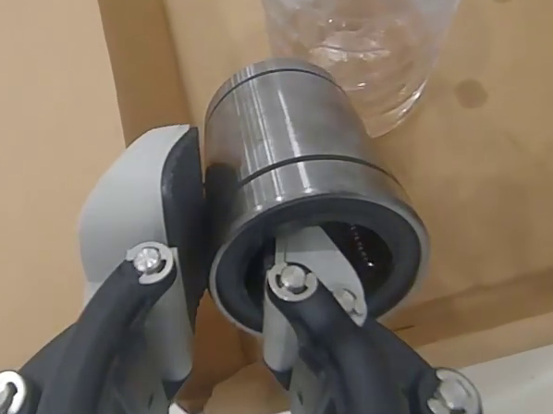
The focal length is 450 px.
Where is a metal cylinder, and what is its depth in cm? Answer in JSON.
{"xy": [289, 150], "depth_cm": 11.0}
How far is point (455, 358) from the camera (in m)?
0.121
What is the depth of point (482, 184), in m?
0.190
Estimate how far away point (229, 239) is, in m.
0.104
